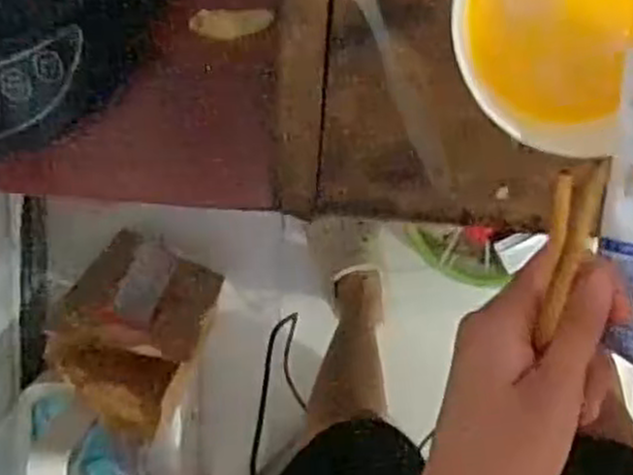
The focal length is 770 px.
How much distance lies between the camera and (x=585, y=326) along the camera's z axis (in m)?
0.290

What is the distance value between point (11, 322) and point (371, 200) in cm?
87.3

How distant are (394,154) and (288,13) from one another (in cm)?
9.3

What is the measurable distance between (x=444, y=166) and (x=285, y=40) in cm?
10.9

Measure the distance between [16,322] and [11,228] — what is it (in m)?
0.156

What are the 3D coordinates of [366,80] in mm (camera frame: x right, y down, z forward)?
(27, -84, 408)

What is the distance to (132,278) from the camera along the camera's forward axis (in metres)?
1.066

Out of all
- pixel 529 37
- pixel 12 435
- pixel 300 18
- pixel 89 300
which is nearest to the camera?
pixel 529 37

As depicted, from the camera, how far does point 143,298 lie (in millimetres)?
1036

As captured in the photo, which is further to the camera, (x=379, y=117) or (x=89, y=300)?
(x=89, y=300)

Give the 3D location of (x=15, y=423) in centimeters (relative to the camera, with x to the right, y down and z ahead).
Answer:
(-41.7, 25.6, 116.5)

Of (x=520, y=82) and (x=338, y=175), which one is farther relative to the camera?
(x=338, y=175)

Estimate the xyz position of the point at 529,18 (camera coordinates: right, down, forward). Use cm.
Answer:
(10.4, -10.6, 36.1)

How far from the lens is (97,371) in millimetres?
969

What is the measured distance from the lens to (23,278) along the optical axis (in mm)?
1193

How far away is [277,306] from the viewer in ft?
4.121

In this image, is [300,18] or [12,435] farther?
[12,435]

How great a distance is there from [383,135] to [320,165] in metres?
0.038

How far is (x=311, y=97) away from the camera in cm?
41.2

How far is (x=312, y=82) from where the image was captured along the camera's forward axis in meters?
0.410

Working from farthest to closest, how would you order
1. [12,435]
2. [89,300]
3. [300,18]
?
[12,435], [89,300], [300,18]

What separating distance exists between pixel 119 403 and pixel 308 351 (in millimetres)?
325

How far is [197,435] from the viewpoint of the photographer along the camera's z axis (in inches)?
49.41
